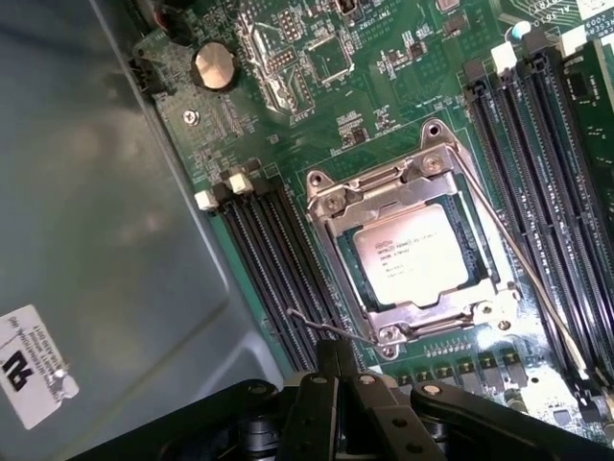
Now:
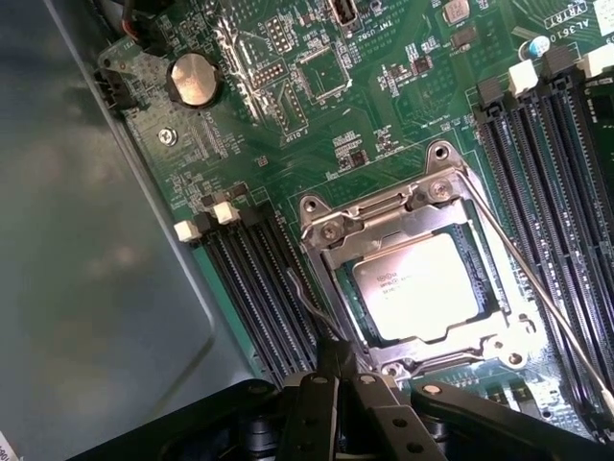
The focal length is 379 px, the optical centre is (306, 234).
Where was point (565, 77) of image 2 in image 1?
[543, 57]
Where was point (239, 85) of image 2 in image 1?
[254, 71]
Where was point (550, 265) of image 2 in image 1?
[536, 236]
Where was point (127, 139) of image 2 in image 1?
[156, 120]
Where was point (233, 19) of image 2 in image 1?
[250, 12]
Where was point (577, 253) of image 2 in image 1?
[561, 224]
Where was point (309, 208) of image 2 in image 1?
[315, 182]
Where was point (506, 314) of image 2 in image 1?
[495, 282]
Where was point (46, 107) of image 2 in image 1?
[89, 88]
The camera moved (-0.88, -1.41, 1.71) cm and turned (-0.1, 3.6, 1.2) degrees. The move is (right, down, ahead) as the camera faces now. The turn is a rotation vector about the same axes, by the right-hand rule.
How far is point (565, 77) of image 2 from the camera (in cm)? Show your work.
In image 1: (543, 57)
Lens distortion: small
Corrected for the turn = (543, 57) rotated by (0.1, -3.6, -1.2) degrees = (508, 58)
Disparity in x = 508 - 565 = -57 px
Pixels from centre = 508 - 306 = 202 px
Depth = (focal length * move right - pixels from centre * move ahead) / disparity = (379 * (-0.88) - 202 * 1.71) / (-57) = (-333.52 - 345.42) / (-57) = -678.94 / (-57) = 11.9 cm
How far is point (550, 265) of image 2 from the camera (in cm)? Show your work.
In image 1: (536, 236)
Lens distortion: small
Corrected for the turn = (536, 236) rotated by (0.1, -3.6, -1.2) degrees = (505, 231)
Disparity in x = 505 - 550 = -45 px
Pixels from centre = 505 - 306 = 199 px
Depth = (focal length * move right - pixels from centre * move ahead) / disparity = (379 * (-0.88) - 199 * 1.71) / (-45) = (-333.52 - 340.29) / (-45) = -673.81 / (-45) = 15.0 cm
